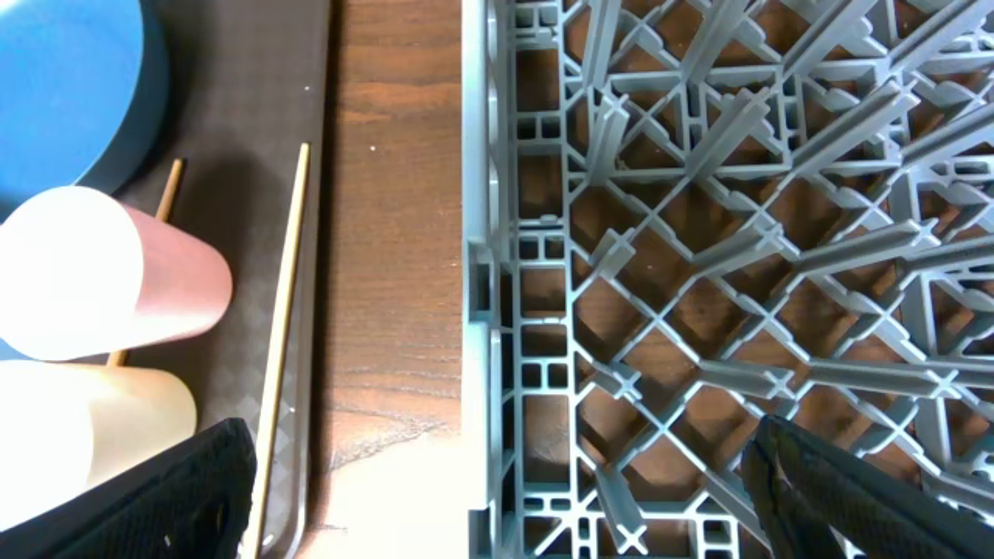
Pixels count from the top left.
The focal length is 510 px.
- Suppose someone pokes the pink cup so it slides right in the picture; does it go away from the centre or toward the centre of the frame?
- Toward the centre
- Suppose a robot must pull the pink cup, not push it, so it ends up further off-centre in the image. Which side of the pink cup should the gripper hold, right or left?
- Left
